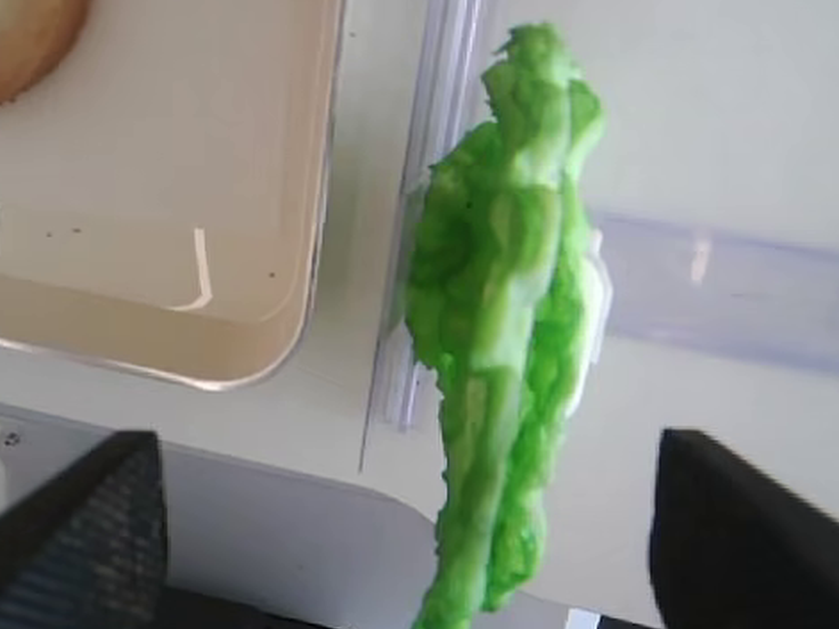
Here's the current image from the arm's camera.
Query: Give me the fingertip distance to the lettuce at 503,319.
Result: Approx. 0.027 m
